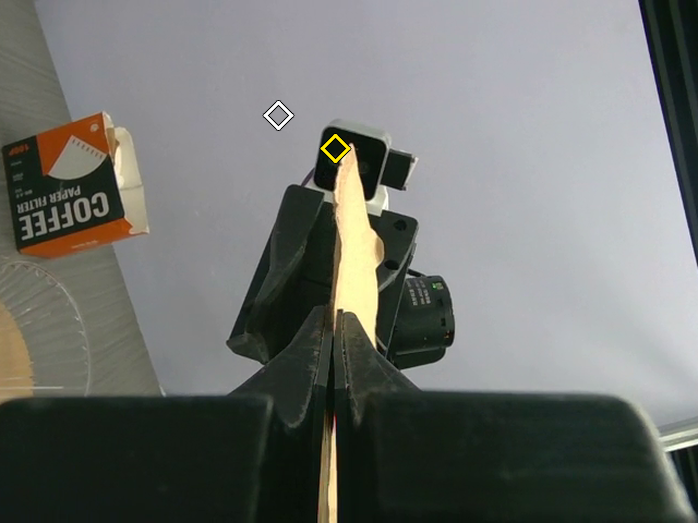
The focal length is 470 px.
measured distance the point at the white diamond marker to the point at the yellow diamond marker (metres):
0.527
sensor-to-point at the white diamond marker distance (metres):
0.777
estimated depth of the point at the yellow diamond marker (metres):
0.291
